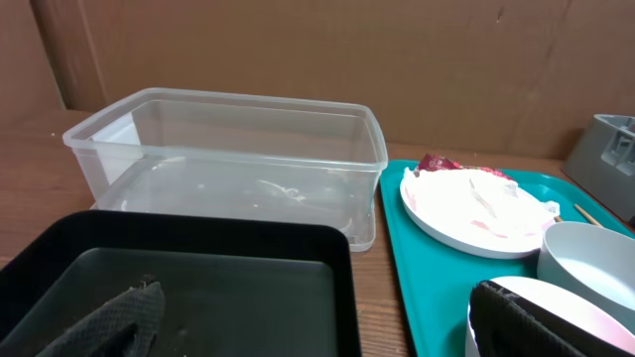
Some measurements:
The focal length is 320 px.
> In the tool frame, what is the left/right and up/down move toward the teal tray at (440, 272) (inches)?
The alignment correction needed for the teal tray at (440, 272) in gripper coordinates is 4.9 inches to the right and 6.3 inches down.
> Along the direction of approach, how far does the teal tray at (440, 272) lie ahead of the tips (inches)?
Roughly 7.3 inches ahead of the tips.
